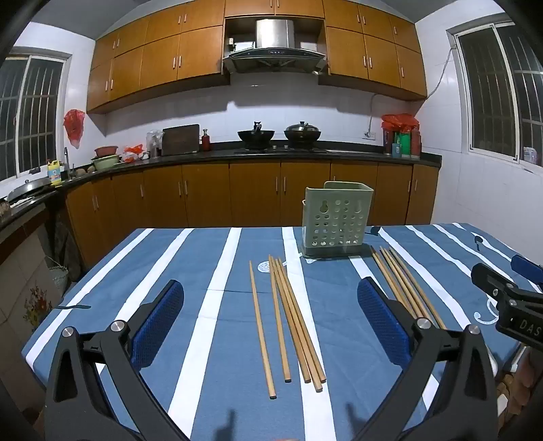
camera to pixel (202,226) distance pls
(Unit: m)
1.64
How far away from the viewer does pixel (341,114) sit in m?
1.85
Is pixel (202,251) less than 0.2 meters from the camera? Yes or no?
No
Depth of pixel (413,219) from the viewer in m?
1.66
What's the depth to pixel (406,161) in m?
1.47
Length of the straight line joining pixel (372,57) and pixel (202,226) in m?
2.16
